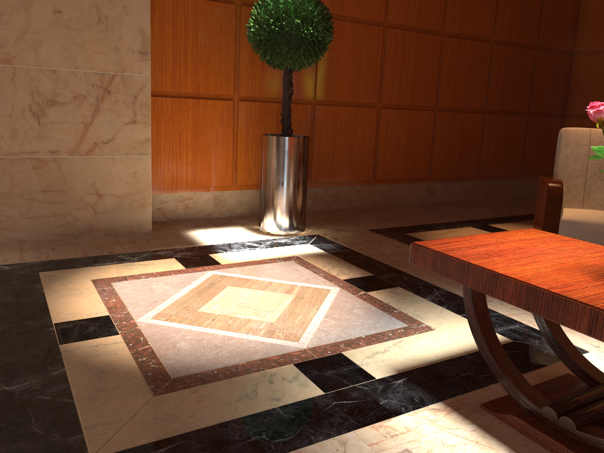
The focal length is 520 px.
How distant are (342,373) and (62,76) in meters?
2.82

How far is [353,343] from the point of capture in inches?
91.2

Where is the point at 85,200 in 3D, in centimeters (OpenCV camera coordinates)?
(-158, -3, 381)

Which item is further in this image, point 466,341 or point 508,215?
point 508,215

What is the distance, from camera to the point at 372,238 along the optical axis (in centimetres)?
423

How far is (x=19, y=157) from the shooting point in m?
3.54

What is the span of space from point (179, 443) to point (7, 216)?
2.66 metres

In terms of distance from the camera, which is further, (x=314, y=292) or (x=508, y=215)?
(x=508, y=215)

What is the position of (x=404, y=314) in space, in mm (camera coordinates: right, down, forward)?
(527, 558, 2675)

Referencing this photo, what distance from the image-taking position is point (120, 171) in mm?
3894

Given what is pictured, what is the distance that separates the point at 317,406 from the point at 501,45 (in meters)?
5.52

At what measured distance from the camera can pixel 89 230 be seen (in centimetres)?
386

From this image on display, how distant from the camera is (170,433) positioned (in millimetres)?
1629

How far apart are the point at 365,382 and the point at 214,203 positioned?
2987 mm

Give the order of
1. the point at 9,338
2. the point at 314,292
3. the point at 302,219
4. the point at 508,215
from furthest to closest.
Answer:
the point at 508,215 → the point at 302,219 → the point at 314,292 → the point at 9,338

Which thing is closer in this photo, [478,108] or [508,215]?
[508,215]

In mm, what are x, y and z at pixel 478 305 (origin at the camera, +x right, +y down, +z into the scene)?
(650, 368, 1929)

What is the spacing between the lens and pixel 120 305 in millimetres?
2619

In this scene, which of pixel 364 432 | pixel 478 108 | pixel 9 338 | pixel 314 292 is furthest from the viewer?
pixel 478 108

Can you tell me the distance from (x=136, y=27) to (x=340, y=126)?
85.8 inches

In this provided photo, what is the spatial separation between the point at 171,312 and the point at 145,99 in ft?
6.39

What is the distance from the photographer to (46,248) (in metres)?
3.54

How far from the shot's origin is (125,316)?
249 cm
